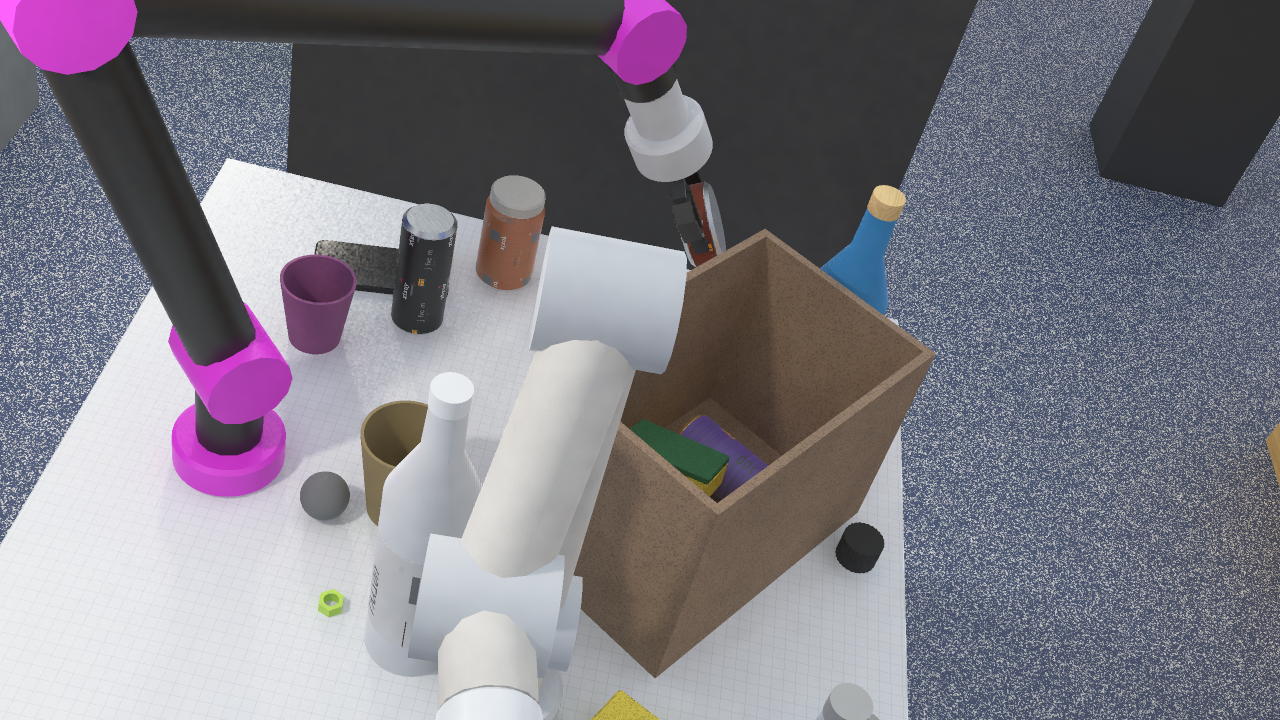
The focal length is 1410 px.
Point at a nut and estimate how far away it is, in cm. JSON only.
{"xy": [330, 597], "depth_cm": 118.3}
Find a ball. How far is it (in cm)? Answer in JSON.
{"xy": [324, 495], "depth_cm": 121.5}
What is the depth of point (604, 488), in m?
1.134
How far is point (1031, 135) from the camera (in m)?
3.368
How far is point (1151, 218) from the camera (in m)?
3.217
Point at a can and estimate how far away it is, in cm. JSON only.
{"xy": [423, 268], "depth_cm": 136.7}
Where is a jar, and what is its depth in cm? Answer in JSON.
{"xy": [510, 232], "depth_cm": 144.6}
